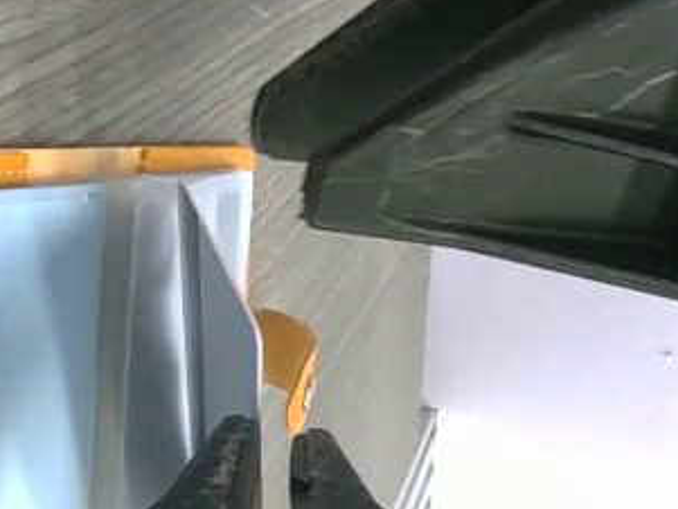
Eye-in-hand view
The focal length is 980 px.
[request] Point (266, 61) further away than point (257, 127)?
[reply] Yes
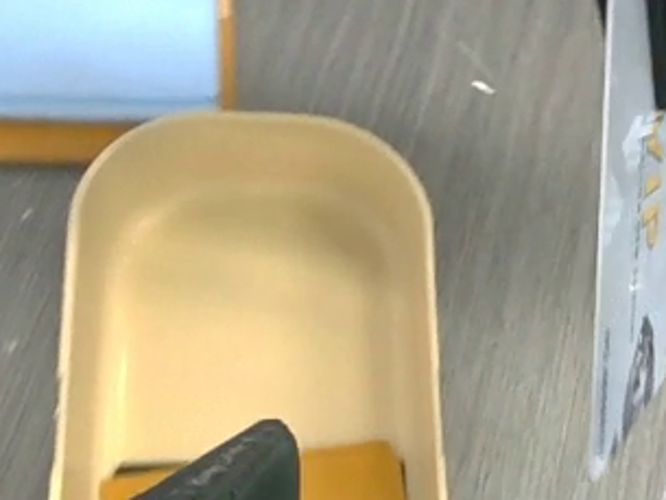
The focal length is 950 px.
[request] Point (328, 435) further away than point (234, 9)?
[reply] No
